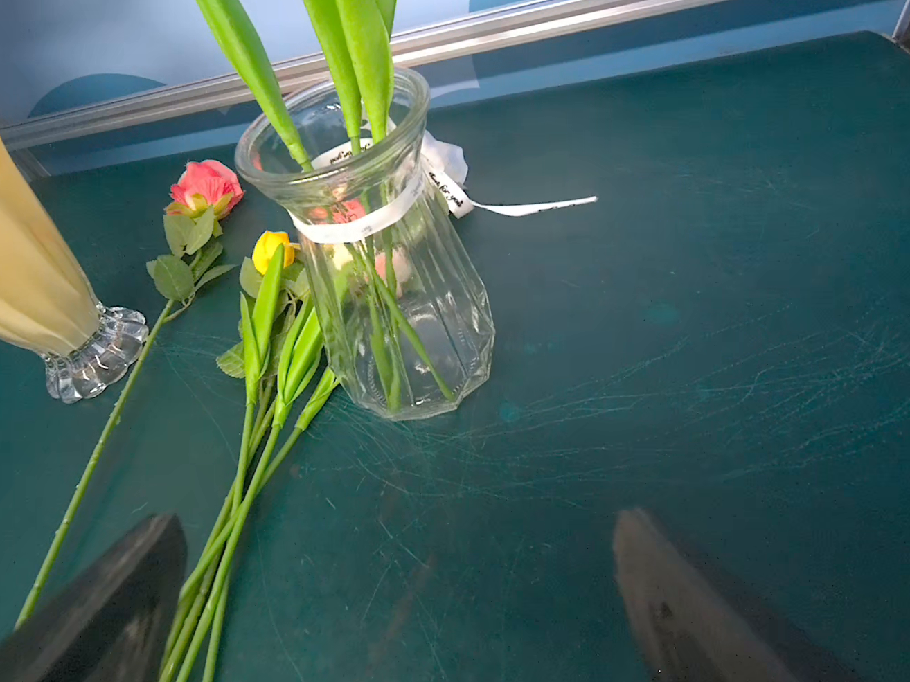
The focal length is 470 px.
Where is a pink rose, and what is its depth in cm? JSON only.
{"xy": [207, 186], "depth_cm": 50.8}
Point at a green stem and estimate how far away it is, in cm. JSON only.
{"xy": [115, 417], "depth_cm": 37.9}
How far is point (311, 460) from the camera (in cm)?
30.9
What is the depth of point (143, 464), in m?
0.344
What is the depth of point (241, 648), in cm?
24.7
